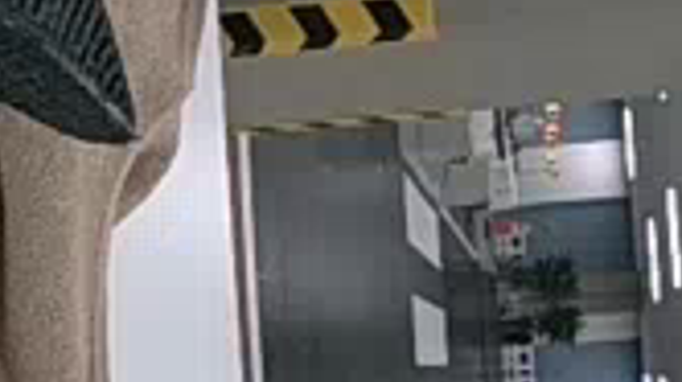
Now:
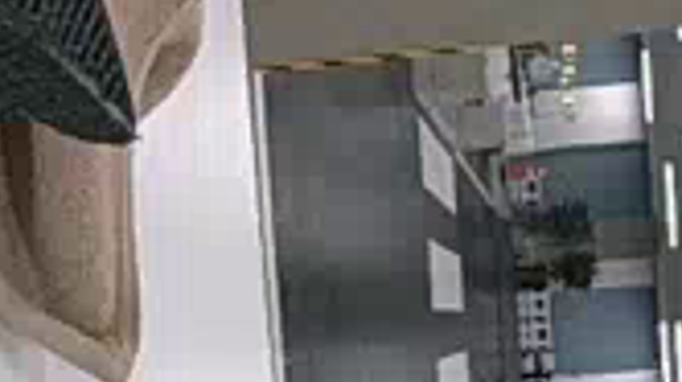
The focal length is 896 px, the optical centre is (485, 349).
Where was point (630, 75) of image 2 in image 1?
[613, 133]
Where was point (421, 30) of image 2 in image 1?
[405, 95]
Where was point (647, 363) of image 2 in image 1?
out of view
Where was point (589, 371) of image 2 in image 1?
out of view
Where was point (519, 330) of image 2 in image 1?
out of view
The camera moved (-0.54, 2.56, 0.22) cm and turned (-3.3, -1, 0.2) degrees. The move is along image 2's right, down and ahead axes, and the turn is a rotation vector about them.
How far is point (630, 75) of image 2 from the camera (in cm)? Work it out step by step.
Same point in image 1: (613, 133)
Lens distortion: small
Without the rotation = (613, 133) rotated by (3.3, 1, -0.2) degrees = (630, 76)
Disparity in y = 76 - 75 = 1 px, too small to triangulate
Depth by eye ≈ 1092.7 cm
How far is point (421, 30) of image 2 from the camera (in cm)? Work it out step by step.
Same point in image 1: (405, 95)
Lens distortion: small
Without the rotation = (405, 95) rotated by (3.3, 1, -0.2) degrees = (418, 39)
Disparity in y = 39 - 30 = 9 px, too small to triangulate
Depth by eye ≈ 270.2 cm
